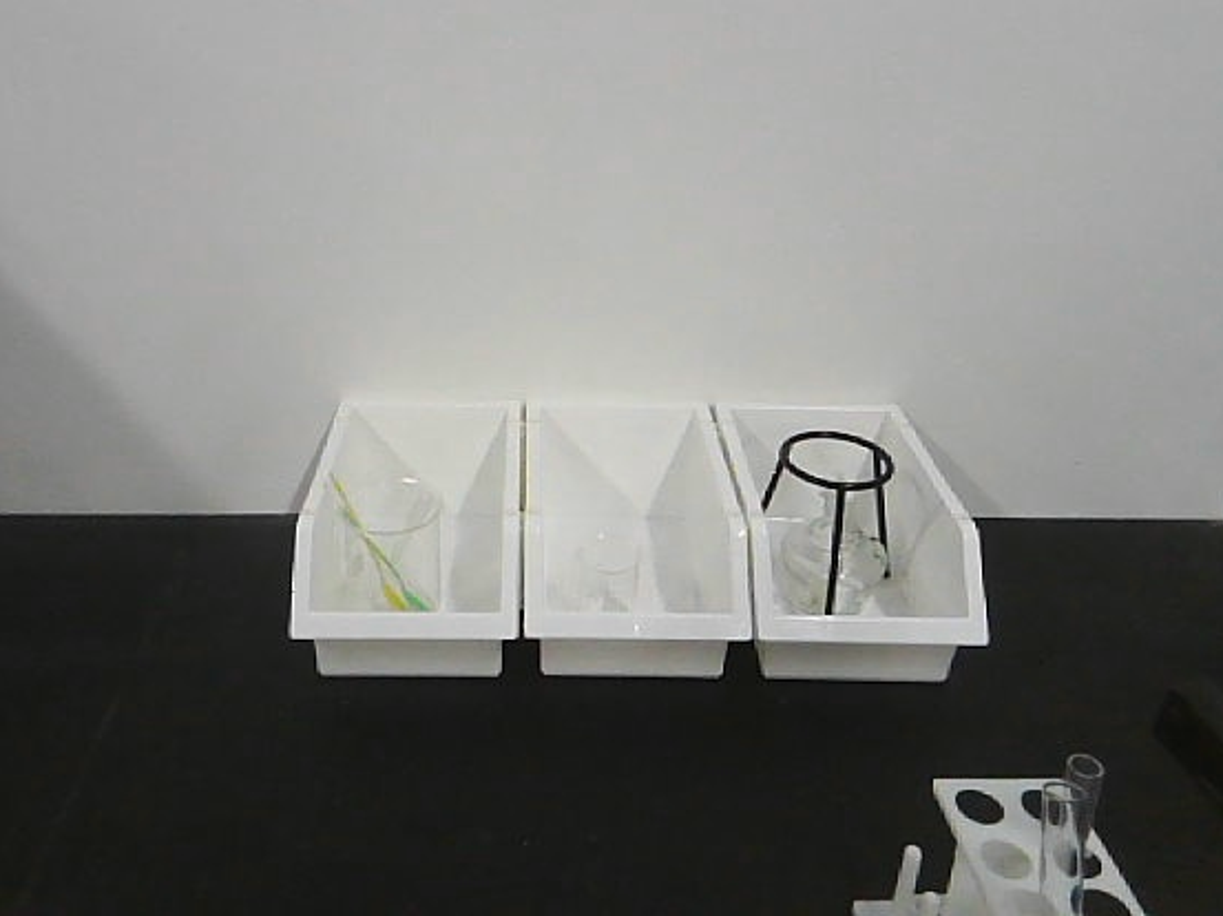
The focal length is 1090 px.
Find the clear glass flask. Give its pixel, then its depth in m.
(806, 563), 0.875 m
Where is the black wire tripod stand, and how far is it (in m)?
(828, 432), 0.910 m
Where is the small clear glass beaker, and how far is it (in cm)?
(607, 574), 87.5 cm
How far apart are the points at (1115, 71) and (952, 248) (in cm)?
16.9
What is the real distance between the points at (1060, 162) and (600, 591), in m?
0.486
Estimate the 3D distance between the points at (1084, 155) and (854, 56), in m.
0.199
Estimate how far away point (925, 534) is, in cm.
81.7
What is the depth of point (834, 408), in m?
0.910
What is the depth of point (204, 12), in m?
0.799
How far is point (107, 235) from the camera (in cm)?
86.8
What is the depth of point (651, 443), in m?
0.920
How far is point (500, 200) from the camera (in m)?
0.853
